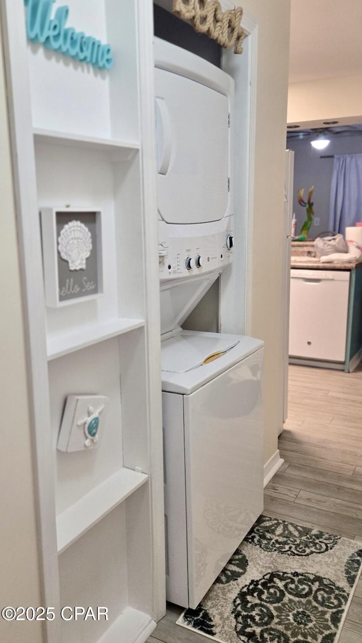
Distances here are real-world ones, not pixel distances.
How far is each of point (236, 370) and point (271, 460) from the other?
0.98 metres

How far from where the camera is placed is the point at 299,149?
22.8 feet

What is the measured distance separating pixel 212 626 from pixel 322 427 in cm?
181

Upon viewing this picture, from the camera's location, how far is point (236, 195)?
2.21 metres

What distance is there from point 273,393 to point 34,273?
1844 mm

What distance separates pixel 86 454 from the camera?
1.46 meters

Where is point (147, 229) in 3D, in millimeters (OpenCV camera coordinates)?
(-93, -255, 1461)

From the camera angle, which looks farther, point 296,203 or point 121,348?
point 296,203

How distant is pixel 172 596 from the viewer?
1764 mm

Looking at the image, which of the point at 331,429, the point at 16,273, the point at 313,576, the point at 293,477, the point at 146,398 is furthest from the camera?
the point at 331,429

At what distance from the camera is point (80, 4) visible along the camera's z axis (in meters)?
1.31

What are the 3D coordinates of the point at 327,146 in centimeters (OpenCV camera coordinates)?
(188, -225, 678)

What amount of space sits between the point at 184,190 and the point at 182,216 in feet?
0.29

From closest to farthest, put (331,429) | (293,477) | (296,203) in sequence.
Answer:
(293,477)
(331,429)
(296,203)

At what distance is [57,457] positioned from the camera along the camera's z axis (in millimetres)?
1354

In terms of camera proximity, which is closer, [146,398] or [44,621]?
[44,621]

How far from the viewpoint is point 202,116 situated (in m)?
1.81

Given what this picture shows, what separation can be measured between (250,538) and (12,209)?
67.0 inches

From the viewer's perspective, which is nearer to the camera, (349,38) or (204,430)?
(204,430)

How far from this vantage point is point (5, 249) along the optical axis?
1.05 m

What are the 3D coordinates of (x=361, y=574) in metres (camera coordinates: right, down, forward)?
(0.67, 0.94, 1.96)

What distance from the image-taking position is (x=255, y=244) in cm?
235

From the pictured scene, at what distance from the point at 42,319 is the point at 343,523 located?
5.73ft
